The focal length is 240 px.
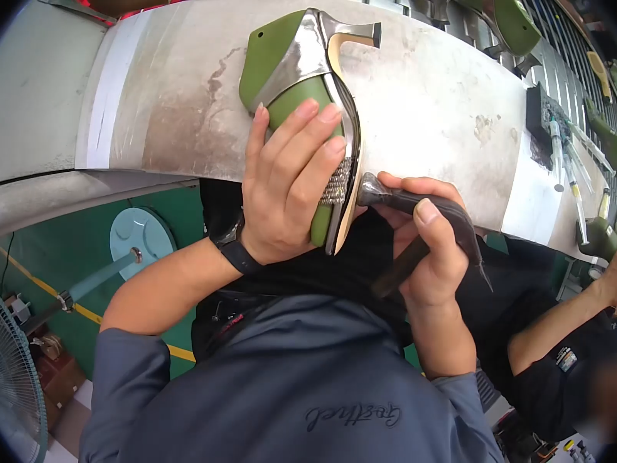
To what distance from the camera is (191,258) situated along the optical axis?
236mm

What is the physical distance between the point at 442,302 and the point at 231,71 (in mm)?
319

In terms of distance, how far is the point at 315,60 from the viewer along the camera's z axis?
0.540 feet

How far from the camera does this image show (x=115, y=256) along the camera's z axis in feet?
3.105

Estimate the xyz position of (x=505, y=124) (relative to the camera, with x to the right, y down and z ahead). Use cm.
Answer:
(26.7, -14.7, 21.4)

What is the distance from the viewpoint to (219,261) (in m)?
0.237

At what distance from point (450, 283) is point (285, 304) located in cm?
21.8

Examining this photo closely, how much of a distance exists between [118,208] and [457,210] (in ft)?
4.362

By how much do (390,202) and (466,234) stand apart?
0.233 ft

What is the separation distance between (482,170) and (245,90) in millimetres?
289

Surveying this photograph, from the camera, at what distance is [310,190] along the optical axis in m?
0.156

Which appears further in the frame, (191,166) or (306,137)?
(191,166)

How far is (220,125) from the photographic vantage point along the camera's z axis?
0.220 meters

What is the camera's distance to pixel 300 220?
0.175 meters

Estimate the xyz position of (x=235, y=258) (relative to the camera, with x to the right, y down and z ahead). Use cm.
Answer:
(-7.6, 2.7, 23.9)

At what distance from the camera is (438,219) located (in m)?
0.160

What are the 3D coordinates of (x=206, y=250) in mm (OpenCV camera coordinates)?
(-110, 20, 240)

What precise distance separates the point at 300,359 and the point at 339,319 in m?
0.092

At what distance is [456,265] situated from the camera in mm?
163
